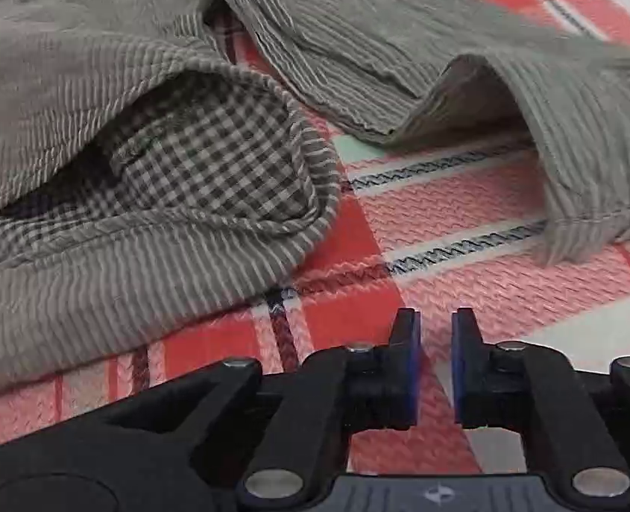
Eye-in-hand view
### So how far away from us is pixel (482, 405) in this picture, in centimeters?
approx. 9.1 centimeters

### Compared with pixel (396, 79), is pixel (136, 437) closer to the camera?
yes

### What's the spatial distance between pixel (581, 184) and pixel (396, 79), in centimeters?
approx. 12.0 centimeters

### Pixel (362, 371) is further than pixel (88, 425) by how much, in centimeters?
approx. 2.6 centimeters

